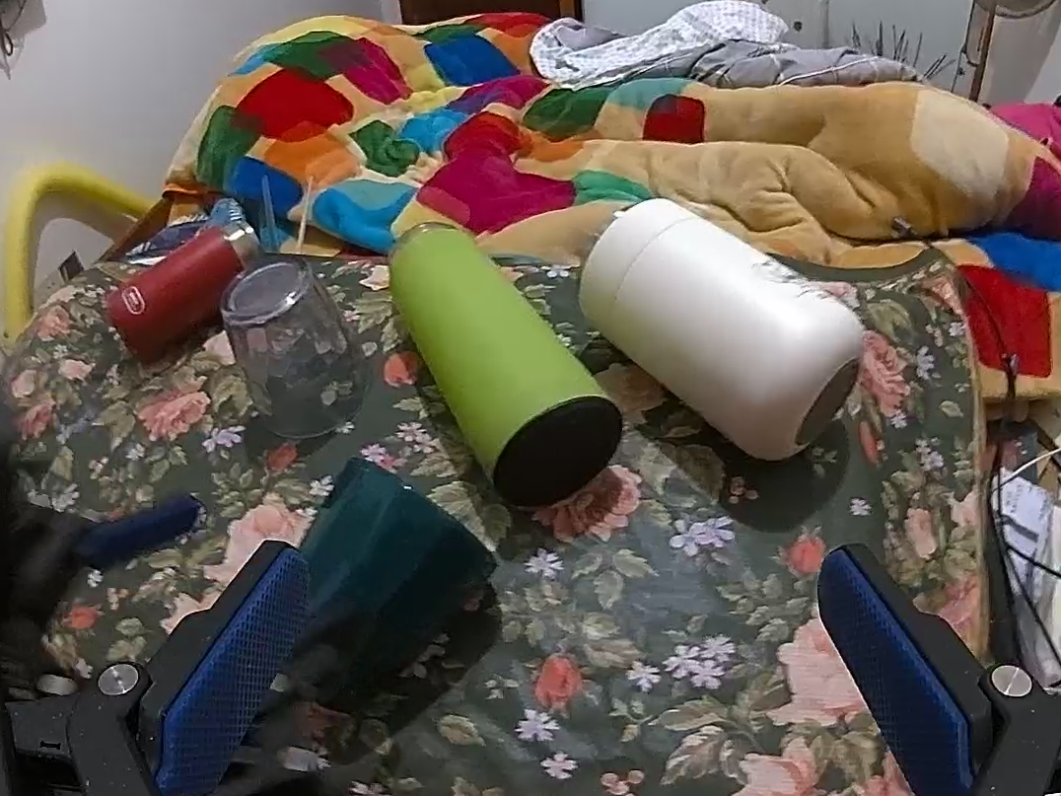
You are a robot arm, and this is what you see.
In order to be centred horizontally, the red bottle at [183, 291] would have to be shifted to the right.
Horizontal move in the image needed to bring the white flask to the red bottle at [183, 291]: left.
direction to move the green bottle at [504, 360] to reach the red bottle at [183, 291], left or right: left
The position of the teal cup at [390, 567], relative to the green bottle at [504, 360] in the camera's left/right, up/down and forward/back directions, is 3.5 centimeters left, 7.4 centimeters down and 6.5 centimeters back.
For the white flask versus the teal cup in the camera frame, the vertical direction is up.
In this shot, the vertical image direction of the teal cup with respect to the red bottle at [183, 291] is down.
